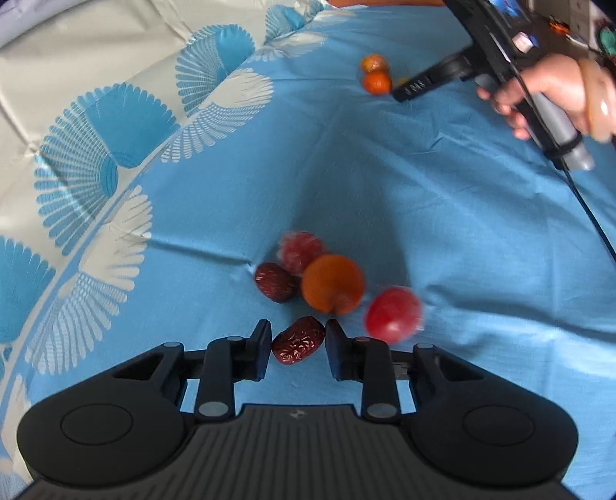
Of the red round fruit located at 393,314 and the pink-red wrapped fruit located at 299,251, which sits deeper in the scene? pink-red wrapped fruit
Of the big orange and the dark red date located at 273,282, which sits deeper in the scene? dark red date
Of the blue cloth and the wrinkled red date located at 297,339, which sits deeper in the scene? blue cloth
